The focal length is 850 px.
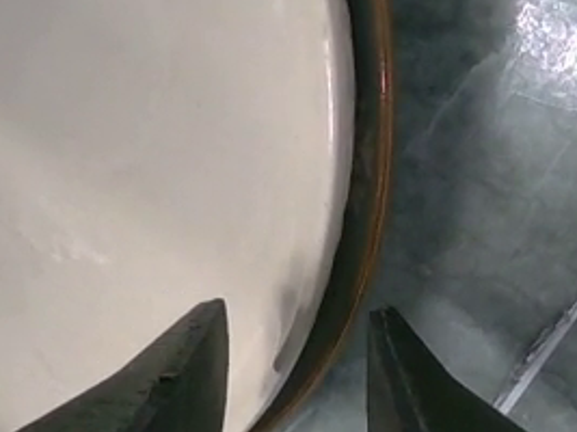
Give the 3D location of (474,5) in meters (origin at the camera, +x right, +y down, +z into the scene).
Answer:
(0.033, -0.037, 0.149)

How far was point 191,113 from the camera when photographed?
160 mm

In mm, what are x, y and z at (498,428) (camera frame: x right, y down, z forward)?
(22, 23, 90)

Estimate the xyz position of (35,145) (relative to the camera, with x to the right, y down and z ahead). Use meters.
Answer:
(-0.056, -0.016, 0.192)

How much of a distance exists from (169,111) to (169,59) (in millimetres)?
10

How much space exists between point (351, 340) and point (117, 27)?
83 mm

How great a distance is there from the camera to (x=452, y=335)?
6.80 inches

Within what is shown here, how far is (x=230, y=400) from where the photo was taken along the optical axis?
0.171 metres

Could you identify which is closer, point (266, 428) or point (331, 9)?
point (331, 9)

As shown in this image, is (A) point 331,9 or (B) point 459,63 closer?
(A) point 331,9

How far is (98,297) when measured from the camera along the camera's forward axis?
195 millimetres

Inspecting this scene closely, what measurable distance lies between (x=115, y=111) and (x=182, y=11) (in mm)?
30

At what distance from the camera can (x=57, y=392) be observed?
0.703ft

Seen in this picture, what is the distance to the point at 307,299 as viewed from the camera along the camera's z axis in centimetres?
14.7

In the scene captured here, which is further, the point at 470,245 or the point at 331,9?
the point at 470,245

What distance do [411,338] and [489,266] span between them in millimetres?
46

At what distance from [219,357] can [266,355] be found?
2.6cm

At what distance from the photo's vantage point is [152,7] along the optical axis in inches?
6.19

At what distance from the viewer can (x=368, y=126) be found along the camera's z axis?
13.7cm

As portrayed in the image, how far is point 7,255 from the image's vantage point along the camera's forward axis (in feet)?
0.696
